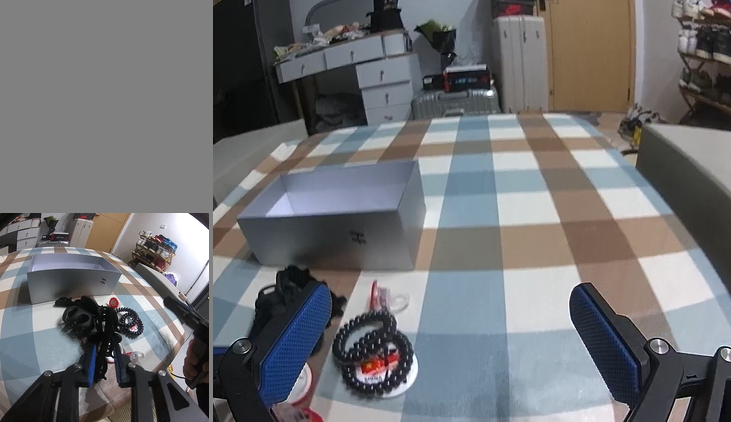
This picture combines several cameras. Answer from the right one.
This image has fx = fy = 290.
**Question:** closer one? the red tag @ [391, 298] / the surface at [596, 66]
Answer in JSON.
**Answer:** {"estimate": "red tag @ [391, 298]"}

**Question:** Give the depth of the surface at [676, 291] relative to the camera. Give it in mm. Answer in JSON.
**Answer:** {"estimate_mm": 191}

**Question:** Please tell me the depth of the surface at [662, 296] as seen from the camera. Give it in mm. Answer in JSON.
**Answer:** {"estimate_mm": 192}

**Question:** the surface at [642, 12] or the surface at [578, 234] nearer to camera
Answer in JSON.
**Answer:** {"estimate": "surface at [578, 234]"}

